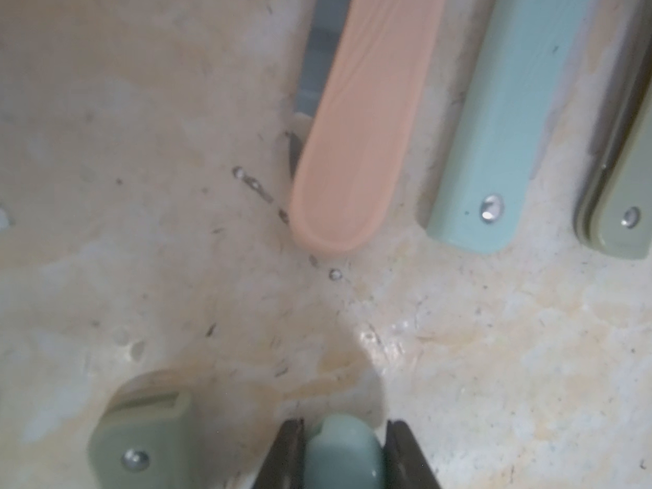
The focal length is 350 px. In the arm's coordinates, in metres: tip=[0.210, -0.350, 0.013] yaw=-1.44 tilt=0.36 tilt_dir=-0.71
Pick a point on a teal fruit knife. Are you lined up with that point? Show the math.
Teal fruit knife: pixel (340, 474)
Going straight down, the gripper lands at: (330, 424)
Gap right in the image: about -0.003 m
Gap up in the image: about 0.002 m
Image right, in the arm's axes = (cos(yaw), sin(yaw)) = (cos(-1.44), sin(-1.44)) = (0.130, -0.991)
Image up, in the arm's axes = (-sin(yaw), cos(yaw)) = (0.991, 0.130)
Move = gap right * image right + gap up * image up = -0.003 * (0.130, -0.991) + 0.002 * (0.991, 0.130) = (0.002, 0.003) m
Target = tip + move = (0.210, -0.350) + (0.002, 0.003) = (0.212, -0.347) m
Length of the move = sqrt(0.002^2 + 0.003^2) = 0.004 m
Lined up (within 0.02 m)? 0.004 < 0.02, so yes
